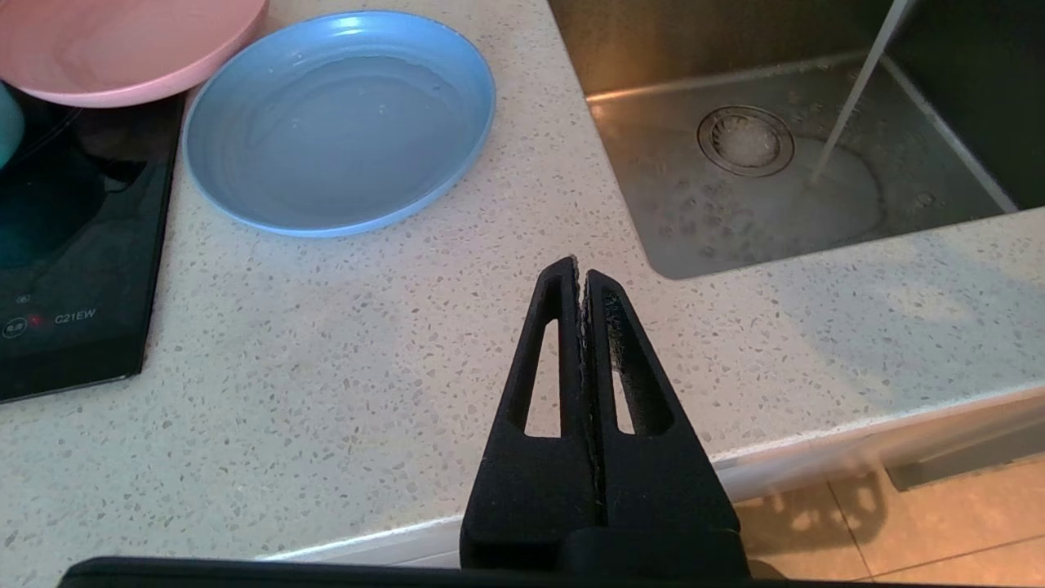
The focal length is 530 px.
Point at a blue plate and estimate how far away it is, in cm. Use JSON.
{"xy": [339, 123], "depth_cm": 38.0}
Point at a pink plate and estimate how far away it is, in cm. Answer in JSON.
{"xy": [95, 54], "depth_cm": 41.4}
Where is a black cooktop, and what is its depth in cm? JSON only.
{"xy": [85, 176], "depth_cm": 37.1}
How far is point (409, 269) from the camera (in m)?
0.322
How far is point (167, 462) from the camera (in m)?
0.279
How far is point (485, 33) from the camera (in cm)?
42.5
